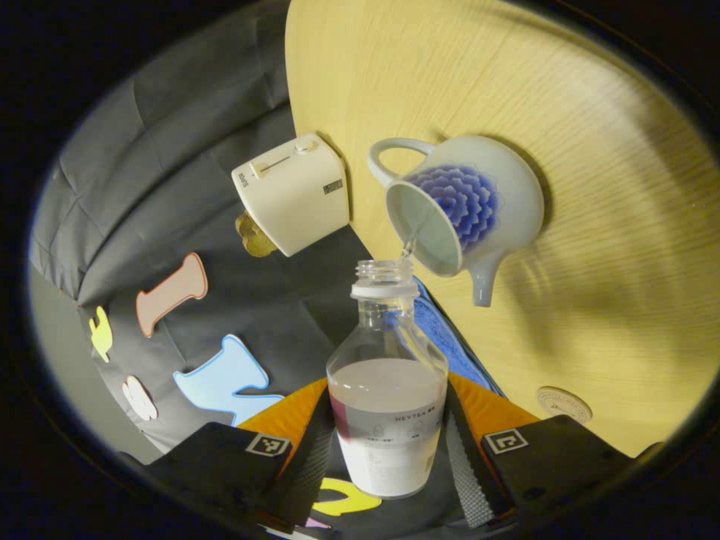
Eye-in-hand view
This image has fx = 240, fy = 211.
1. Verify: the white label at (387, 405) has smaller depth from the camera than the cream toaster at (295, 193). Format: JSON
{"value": true}
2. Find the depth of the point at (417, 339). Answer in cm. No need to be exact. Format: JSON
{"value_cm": 11}
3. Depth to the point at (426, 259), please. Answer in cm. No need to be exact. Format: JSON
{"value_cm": 13}
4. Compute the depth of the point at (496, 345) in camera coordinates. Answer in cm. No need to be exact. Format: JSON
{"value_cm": 24}
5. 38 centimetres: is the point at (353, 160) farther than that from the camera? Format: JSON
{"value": false}
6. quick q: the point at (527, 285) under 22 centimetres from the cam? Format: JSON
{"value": true}
